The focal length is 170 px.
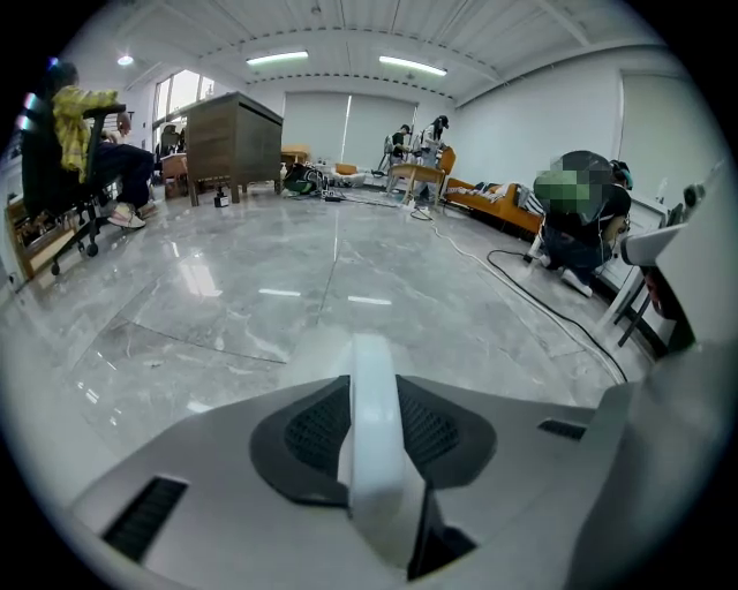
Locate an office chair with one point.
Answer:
(43, 158)

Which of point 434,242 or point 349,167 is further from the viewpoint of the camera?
point 349,167

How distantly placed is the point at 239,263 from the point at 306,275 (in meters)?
0.167

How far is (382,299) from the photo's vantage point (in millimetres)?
294

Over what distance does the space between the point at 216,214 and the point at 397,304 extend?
1002mm

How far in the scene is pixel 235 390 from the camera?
0.135m

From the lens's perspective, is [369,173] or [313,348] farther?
[369,173]

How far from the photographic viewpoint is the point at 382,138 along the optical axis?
3.676 meters

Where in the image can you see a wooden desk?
(235, 135)

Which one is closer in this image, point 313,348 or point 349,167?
point 313,348

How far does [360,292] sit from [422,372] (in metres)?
0.167

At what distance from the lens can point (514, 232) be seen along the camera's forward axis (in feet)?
5.807

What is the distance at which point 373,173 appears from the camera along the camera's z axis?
4.060m

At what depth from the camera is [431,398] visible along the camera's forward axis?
0.070m

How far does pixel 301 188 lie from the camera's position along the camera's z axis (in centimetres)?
136.0

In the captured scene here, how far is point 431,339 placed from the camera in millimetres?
233

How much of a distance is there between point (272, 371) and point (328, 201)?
4.244 feet

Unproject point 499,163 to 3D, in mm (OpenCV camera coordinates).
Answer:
(2185, -2176, 2074)

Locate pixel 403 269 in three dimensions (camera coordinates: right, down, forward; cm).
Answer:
(8.1, -5.7, 40.1)
